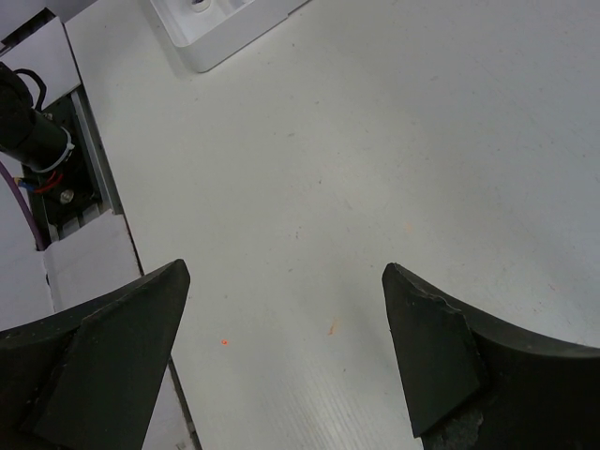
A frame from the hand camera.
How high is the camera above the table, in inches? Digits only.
12.0

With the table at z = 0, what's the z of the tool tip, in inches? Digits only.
6.6

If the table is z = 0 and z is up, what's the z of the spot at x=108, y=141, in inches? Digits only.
0.0

